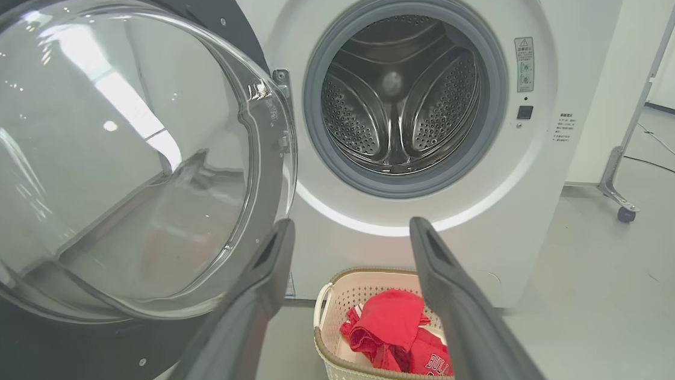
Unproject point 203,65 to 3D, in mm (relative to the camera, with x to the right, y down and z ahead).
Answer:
(-122, -113, 265)

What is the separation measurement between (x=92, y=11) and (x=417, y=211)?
51.1 cm

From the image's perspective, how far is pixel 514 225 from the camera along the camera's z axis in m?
0.525

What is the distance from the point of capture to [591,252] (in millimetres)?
832

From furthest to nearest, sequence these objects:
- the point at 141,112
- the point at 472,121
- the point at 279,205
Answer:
1. the point at 472,121
2. the point at 279,205
3. the point at 141,112

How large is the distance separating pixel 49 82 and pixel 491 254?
64.3cm

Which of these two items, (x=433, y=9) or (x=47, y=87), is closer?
(x=47, y=87)

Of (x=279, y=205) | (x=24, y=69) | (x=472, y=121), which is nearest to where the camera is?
(x=24, y=69)

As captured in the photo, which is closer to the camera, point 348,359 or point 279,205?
point 279,205

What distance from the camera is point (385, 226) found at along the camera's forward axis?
1.889ft

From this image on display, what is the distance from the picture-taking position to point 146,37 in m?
0.217

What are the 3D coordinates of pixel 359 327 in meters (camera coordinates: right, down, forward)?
(0.037, 0.223, 0.480)

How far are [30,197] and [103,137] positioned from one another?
0.182 feet

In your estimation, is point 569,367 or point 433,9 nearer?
point 433,9

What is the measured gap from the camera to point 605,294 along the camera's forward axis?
27.34 inches

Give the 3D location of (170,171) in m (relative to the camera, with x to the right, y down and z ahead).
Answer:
(-0.144, -0.015, 0.258)

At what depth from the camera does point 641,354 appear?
1.811ft

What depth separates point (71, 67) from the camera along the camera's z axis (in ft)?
0.601

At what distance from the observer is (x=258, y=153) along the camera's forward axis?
357 millimetres

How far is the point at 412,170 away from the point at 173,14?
1.417ft

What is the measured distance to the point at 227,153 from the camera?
32.0 centimetres

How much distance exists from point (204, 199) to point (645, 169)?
76.28 inches

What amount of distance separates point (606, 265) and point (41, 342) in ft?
3.698
